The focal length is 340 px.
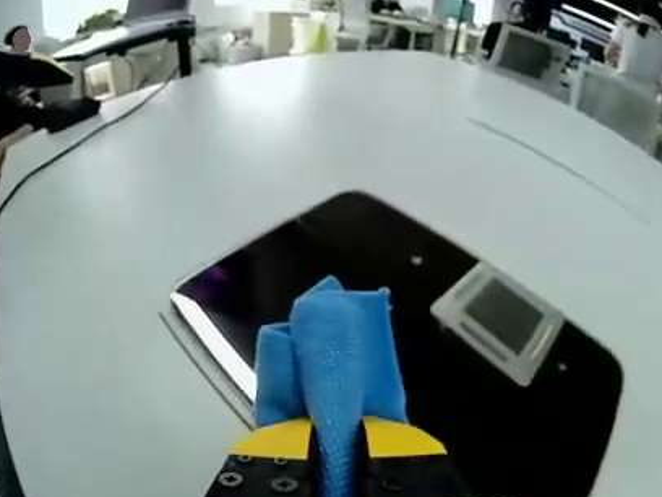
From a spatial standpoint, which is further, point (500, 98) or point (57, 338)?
point (500, 98)

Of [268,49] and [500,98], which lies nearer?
[500,98]

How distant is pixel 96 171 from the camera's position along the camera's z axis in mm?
277

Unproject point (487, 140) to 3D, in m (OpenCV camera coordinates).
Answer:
(0.197, -0.138, 0.386)

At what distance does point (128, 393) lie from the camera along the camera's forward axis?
128 mm

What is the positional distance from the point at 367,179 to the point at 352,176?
0.041ft

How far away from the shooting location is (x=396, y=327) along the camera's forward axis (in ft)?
0.54

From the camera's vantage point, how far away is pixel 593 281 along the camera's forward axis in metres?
0.21

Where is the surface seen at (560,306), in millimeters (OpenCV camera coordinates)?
(151, 36, 187)

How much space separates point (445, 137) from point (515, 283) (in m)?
0.24

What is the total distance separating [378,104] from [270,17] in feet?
14.28

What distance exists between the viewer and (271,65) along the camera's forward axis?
0.61 meters

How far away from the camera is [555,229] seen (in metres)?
0.25

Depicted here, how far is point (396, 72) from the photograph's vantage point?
63.8 cm

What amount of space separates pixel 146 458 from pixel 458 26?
13.481 ft

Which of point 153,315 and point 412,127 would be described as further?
point 412,127

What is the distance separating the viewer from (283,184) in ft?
0.86

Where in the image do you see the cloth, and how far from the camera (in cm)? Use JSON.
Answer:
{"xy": [333, 358], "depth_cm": 11.3}
